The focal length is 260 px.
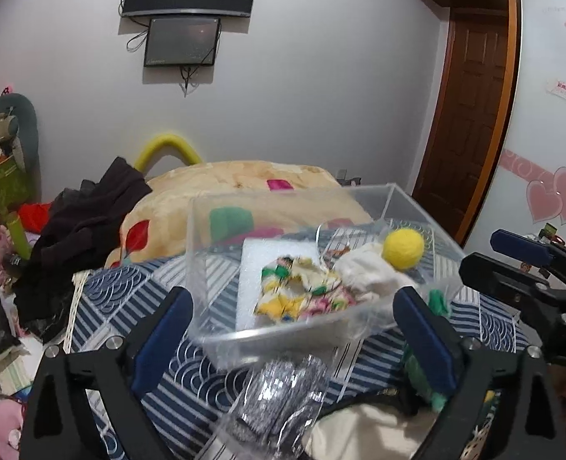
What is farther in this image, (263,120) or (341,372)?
(263,120)

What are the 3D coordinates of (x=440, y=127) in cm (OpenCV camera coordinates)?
(135.2, -87.4, 176.6)

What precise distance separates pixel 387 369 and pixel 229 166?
77.7 cm

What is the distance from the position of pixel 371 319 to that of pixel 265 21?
156.2 cm

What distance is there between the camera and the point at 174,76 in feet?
3.67

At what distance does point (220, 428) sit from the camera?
0.14 meters

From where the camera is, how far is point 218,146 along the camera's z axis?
56.95 inches

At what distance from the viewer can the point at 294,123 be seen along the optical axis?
5.046 ft

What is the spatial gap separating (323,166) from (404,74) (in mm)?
1033

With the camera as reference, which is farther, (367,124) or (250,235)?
(367,124)

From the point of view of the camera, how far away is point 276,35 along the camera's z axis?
1.17 meters

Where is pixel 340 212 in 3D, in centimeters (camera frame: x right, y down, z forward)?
(7.1, -2.1, 30.8)

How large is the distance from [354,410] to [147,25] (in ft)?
5.29

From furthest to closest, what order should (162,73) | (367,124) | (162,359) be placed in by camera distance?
(367,124)
(162,73)
(162,359)

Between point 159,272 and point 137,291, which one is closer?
point 137,291

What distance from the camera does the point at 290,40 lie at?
1.22m

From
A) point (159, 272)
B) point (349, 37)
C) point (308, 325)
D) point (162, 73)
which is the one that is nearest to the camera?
point (308, 325)

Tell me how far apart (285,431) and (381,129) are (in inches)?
80.82

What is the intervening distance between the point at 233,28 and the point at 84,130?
40.13 inches

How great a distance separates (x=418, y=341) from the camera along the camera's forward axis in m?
0.08

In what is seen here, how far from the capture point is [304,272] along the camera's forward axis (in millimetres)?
212

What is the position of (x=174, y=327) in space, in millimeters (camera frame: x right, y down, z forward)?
(-42, 38, 87)

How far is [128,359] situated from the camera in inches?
2.38
